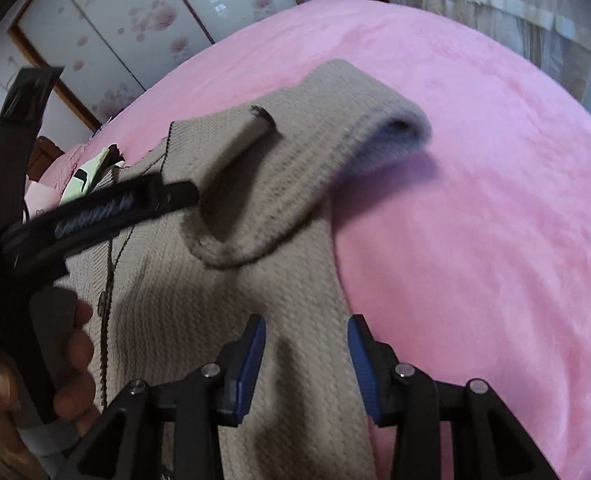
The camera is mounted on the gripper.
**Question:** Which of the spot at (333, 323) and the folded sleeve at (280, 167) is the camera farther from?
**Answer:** folded sleeve at (280, 167)

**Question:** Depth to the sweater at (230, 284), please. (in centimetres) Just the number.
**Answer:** 16.1

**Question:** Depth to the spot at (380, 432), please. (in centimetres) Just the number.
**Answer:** 9.1

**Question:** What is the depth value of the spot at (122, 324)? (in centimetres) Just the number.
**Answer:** 18.9

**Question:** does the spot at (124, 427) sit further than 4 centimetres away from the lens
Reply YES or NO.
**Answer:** YES

